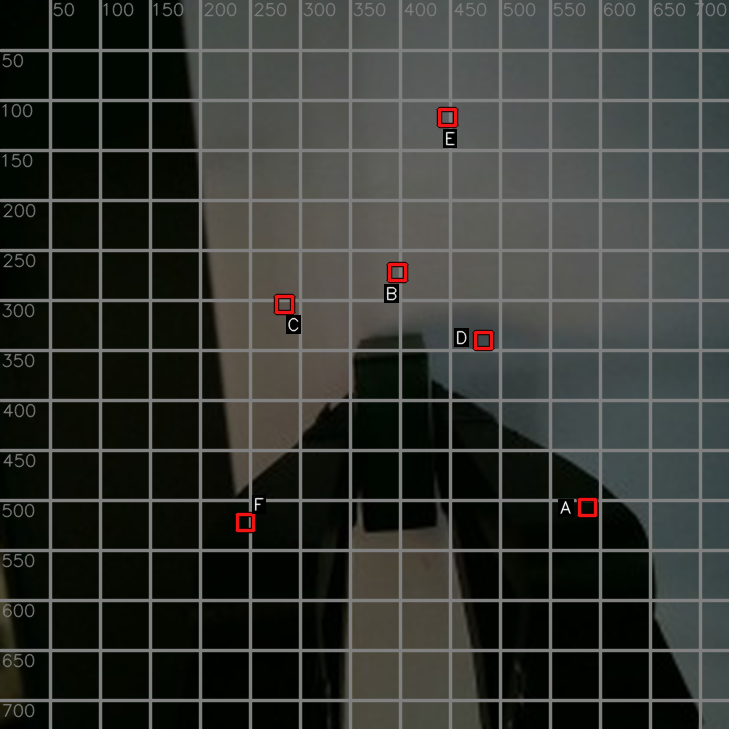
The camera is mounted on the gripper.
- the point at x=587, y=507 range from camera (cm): 8
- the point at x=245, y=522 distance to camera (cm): 8
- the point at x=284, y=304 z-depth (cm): 17
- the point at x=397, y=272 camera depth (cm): 17
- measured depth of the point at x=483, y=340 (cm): 17
